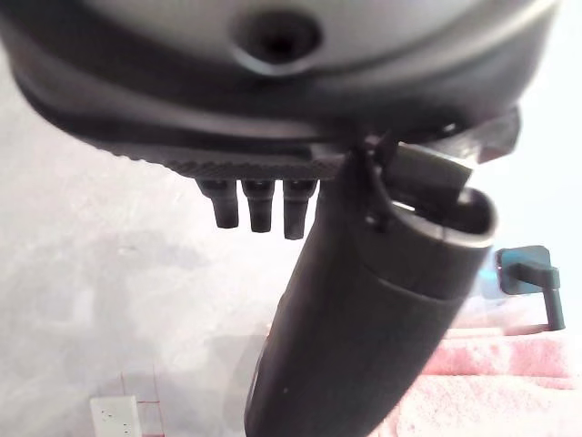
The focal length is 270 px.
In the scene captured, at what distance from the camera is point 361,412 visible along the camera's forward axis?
0.260ft

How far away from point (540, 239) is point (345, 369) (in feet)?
1.39

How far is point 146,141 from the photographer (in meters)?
0.07

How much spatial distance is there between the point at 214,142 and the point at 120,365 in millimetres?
611

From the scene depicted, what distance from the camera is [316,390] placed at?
0.267 ft

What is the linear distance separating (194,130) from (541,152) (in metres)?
0.45

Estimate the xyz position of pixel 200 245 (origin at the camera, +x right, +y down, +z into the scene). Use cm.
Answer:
(-15.4, 2.7, 45.6)

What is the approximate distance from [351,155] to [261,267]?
392 mm

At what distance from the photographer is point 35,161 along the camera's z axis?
503 millimetres

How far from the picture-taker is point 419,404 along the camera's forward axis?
0.30 metres

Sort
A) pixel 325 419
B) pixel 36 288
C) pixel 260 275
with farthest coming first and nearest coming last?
pixel 36 288, pixel 260 275, pixel 325 419

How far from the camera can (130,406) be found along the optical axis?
505 mm

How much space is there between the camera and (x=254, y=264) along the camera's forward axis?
44.2 cm

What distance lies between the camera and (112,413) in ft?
1.70

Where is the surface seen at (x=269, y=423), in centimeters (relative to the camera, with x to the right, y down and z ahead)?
(-1.0, 7.9, 11.2)

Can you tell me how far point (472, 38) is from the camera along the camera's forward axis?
49 mm

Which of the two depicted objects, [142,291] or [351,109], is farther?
[142,291]

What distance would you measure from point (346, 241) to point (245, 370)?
0.48 metres

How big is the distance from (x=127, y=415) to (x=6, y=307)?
34.7 centimetres

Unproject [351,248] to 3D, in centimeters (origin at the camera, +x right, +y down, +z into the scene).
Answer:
(1.3, 0.5, 6.2)

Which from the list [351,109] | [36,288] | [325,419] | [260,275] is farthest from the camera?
[36,288]

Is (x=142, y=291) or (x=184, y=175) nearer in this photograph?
(x=184, y=175)

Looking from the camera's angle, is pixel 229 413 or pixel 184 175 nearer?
pixel 184 175
